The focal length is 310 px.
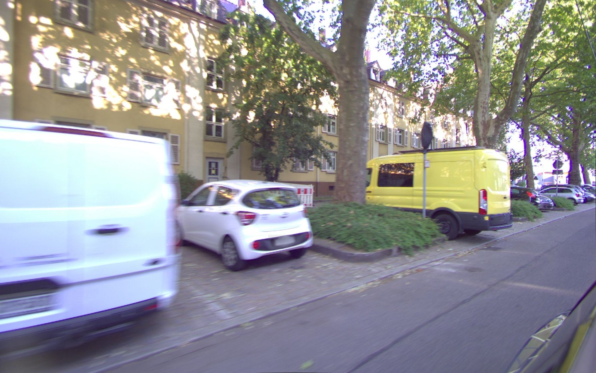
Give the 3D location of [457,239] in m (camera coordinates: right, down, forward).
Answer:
(4.47, 1.49, 8.43)

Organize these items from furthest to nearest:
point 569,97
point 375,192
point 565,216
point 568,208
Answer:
1. point 569,97
2. point 568,208
3. point 565,216
4. point 375,192

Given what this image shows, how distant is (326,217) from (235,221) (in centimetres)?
299

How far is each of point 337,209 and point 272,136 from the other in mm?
11850

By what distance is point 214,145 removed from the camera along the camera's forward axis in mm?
18174

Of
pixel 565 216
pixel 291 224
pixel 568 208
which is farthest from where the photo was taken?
pixel 568 208

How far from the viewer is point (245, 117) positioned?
16981mm

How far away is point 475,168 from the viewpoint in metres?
8.12

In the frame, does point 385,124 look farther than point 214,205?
Yes

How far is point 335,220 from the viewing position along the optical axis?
730 cm

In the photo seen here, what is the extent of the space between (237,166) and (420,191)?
483 inches

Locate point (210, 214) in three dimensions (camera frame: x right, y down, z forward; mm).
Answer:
(-1572, 577, 5829)

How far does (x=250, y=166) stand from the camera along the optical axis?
19866mm

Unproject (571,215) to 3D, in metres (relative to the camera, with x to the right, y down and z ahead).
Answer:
(13.73, 1.57, 15.28)

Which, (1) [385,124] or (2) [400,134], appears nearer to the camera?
(1) [385,124]

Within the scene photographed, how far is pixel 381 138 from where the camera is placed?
96.3 ft

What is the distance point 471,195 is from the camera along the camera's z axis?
818 cm

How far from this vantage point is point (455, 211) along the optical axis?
8467mm

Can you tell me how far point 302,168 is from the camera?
23.0m

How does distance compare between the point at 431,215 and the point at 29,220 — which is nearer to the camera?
the point at 29,220

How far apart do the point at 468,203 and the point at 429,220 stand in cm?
121

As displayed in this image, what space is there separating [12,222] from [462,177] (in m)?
9.03

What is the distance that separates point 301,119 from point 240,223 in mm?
14146
